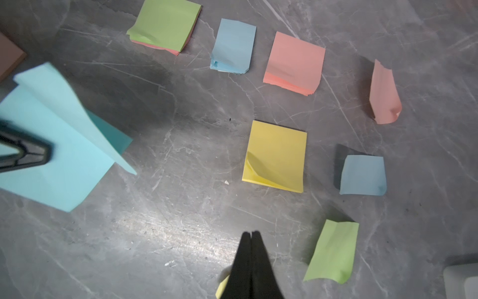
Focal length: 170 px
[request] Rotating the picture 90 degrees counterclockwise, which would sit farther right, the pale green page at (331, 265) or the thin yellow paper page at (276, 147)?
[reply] the pale green page
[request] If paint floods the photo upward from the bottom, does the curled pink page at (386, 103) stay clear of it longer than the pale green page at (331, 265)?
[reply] yes
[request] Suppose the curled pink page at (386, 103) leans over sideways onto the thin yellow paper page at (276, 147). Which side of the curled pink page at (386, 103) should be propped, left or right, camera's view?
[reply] left
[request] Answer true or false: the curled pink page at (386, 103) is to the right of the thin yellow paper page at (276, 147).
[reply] true
